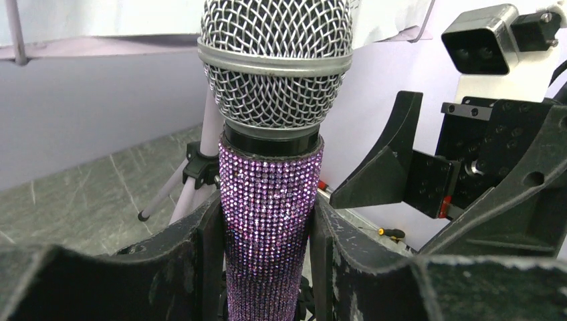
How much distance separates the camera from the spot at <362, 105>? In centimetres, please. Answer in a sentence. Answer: The z-distance from the camera to the spot at <362, 105> is 68.1 cm.
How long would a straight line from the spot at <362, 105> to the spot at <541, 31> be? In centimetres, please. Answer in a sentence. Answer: Going straight from the spot at <362, 105> to the spot at <541, 31> covers 50.9 cm.
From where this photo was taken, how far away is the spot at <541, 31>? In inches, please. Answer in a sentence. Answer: The range from the camera to the spot at <541, 31> is 6.9 in.
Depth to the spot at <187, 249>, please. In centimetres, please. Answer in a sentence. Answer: The depth of the spot at <187, 249> is 7.6 cm.
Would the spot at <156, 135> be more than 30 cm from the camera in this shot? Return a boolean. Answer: True
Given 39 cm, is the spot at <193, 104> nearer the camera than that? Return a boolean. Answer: False
